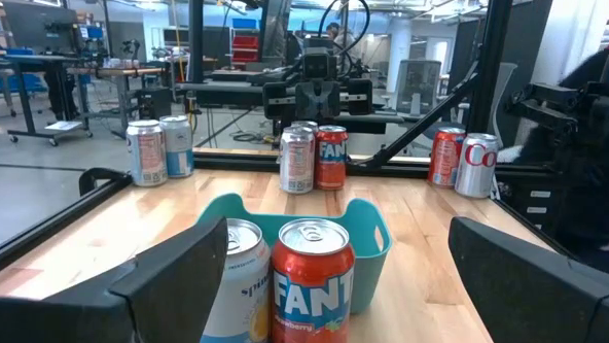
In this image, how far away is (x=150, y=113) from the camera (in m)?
4.542

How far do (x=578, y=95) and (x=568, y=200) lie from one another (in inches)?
10.88

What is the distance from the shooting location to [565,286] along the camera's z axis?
64 mm

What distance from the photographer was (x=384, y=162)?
0.766m

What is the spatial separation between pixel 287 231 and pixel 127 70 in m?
4.849

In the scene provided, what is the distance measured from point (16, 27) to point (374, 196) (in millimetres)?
4602

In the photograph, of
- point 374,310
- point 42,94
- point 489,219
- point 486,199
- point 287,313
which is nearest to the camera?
point 287,313

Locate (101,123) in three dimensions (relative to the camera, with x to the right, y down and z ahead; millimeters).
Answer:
(-3050, -726, 5027)

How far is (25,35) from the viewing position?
11.853 ft

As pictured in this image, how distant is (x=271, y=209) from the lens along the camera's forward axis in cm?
58.0

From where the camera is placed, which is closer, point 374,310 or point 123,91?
point 374,310

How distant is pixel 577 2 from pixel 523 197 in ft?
11.654

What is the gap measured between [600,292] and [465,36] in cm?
448.0

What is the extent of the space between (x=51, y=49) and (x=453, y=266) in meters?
4.706

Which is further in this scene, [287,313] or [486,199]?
[486,199]

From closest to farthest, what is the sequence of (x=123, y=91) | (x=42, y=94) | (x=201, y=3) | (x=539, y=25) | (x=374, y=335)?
1. (x=374, y=335)
2. (x=201, y=3)
3. (x=539, y=25)
4. (x=123, y=91)
5. (x=42, y=94)

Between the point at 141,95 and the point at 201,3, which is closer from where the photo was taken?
the point at 201,3

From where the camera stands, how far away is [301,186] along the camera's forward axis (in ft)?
2.138

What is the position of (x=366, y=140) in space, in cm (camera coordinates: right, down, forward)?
(23.8, -11.8, 127.3)

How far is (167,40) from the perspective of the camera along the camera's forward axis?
15.789 ft

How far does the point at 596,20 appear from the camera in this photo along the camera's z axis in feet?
10.121

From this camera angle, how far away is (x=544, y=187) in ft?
2.469

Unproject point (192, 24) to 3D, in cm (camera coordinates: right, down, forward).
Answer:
(-39.2, -51.7, 117.3)
